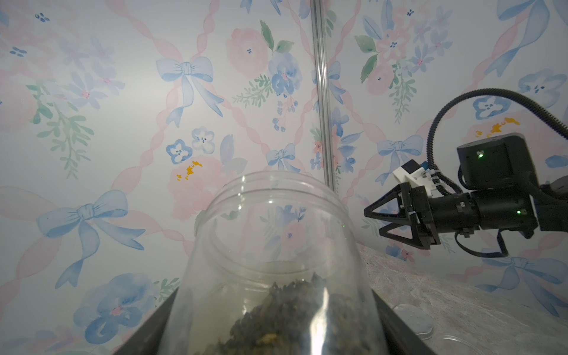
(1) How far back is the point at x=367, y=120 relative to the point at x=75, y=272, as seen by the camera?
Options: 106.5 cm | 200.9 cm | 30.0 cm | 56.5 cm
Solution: 30.0 cm
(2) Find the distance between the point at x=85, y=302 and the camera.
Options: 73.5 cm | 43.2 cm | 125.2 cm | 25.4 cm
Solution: 43.2 cm
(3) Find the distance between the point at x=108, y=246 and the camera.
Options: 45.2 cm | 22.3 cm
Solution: 45.2 cm
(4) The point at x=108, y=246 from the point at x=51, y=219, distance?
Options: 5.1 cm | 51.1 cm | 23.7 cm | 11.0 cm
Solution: 11.0 cm
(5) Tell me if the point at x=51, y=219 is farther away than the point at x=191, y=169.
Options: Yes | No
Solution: No
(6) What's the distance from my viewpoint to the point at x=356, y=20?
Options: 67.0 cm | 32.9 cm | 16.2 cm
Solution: 67.0 cm
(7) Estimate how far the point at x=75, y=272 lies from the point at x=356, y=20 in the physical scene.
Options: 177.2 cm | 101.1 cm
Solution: 101.1 cm
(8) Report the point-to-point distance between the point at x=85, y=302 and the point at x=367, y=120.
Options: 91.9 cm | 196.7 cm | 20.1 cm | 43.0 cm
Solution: 91.9 cm
